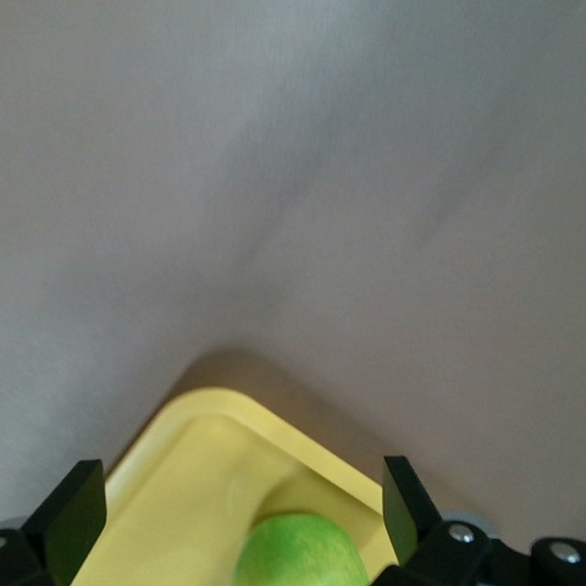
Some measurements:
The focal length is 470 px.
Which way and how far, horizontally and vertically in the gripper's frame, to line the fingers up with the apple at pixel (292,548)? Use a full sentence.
In the end effector's frame, pointing the fingers straight at the apple at pixel (292,548) calls for a shift of 2.1 centimetres right and 9.4 centimetres down.
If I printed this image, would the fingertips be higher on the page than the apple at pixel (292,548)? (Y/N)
Y.
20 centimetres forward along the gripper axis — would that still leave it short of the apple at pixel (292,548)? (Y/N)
N
